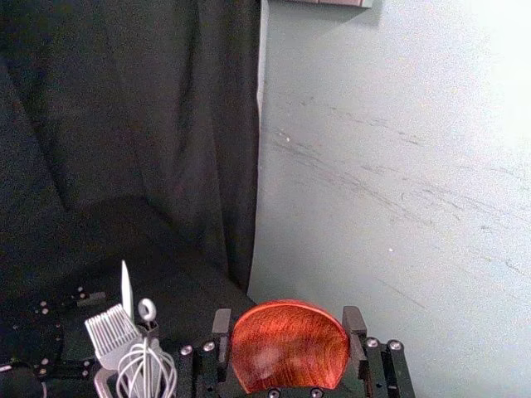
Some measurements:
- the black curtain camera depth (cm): 68
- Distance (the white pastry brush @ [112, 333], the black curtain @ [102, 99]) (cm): 57
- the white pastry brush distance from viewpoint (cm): 26
